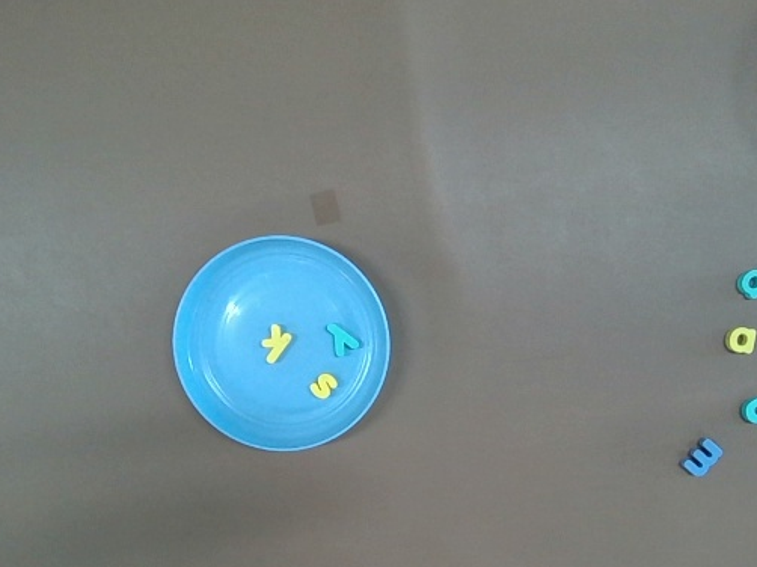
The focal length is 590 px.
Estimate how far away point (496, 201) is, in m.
0.545
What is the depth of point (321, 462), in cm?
57.2
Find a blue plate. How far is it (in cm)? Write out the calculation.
Position in the image: (290, 284)
Opposite edges: (174, 343), (389, 343)
Span in the image = 389 - 174 = 215 px
Physical span: about 19.6 cm
Distance from the camera = focal length * physical span / span in the image = 590 * 19.6 / 215 = 53.8 cm
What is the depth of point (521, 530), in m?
0.585
